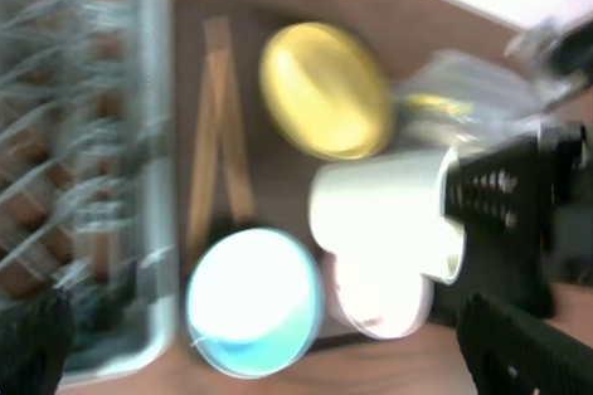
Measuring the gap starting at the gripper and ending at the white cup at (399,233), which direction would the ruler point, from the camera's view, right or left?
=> Right.
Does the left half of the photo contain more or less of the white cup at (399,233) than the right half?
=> Less.
